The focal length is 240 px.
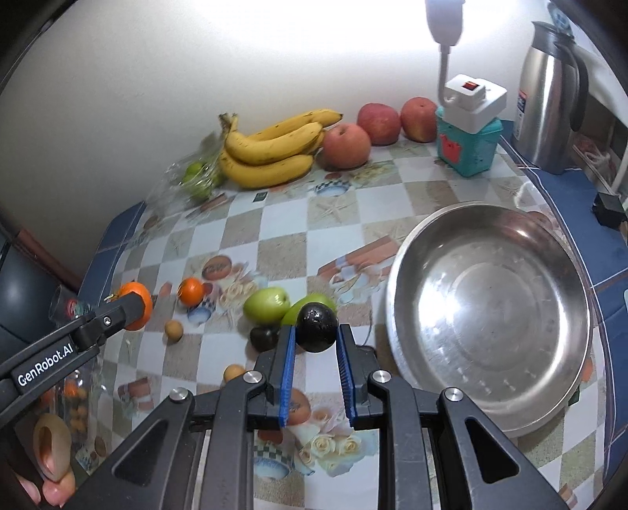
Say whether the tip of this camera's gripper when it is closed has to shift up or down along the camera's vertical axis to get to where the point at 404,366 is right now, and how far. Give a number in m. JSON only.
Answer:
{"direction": "down", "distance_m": 0.037}

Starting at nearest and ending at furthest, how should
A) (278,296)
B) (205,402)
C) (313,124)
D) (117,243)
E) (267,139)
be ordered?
(205,402) → (278,296) → (313,124) → (267,139) → (117,243)

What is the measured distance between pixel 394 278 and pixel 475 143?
0.22 metres

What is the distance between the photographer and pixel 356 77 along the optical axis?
0.33 meters

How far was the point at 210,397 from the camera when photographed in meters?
0.07

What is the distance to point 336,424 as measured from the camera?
0.18m

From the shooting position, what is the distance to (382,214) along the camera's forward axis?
280 mm

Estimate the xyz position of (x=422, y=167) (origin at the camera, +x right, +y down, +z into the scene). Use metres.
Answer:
(0.161, -0.150, 0.304)

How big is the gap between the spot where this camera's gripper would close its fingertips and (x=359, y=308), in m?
0.11

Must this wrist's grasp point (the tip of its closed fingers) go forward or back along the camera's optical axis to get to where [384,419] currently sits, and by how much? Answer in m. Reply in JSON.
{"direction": "back", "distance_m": 0.069}

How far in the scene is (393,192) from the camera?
29.3cm

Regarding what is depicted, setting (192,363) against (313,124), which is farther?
(313,124)

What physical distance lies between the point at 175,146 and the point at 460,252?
589 millimetres

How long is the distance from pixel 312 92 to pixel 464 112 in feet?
0.94

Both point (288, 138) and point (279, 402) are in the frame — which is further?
point (288, 138)

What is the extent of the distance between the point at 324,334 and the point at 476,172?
0.32m

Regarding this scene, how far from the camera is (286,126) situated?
1.138ft

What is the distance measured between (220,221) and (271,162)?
0.12 m

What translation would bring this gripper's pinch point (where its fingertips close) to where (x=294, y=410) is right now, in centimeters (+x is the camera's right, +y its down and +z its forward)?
(-1.8, 9.5, 6.8)

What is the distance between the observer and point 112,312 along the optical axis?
4.15 inches

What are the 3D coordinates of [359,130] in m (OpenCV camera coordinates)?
(0.067, -0.201, 0.300)

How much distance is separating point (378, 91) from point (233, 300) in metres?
0.43

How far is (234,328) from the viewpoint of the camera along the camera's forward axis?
0.856 ft

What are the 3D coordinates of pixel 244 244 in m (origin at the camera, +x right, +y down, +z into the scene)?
(-0.093, -0.035, 0.319)

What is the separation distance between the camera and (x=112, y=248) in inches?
19.23

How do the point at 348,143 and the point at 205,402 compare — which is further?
the point at 348,143

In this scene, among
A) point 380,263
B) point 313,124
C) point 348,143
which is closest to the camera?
point 380,263
